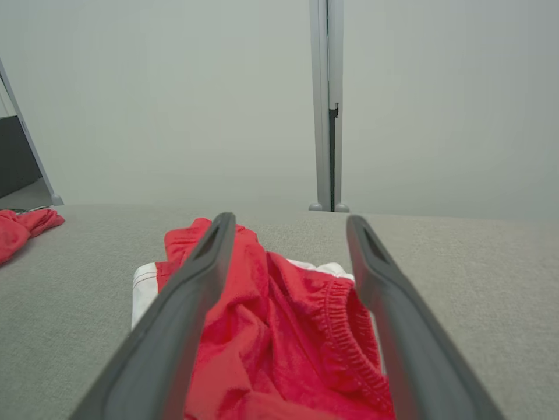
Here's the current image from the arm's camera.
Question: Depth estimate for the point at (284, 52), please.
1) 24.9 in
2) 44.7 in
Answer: 1) 24.9 in

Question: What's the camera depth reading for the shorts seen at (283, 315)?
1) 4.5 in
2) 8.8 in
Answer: 2) 8.8 in

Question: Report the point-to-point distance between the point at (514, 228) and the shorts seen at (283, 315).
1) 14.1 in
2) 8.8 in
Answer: 1) 14.1 in

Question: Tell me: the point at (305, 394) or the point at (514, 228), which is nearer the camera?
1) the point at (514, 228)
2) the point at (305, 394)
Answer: 2) the point at (305, 394)

